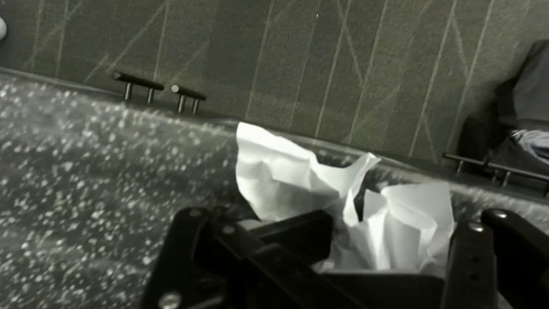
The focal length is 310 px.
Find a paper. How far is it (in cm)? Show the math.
Pixel: (290, 186)
Endpoints: (236, 167), (355, 196)
Apparent size = √((355 − 236)² + (196 − 167)²) = 122 px
Actual size ≈ 5.3 cm
Depth = focal length × actual size ÷ apparent size = 310 × 5.3 ÷ 122 = 13.5 cm
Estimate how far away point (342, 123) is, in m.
1.010
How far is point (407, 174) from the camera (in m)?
0.143
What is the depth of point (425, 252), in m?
0.132
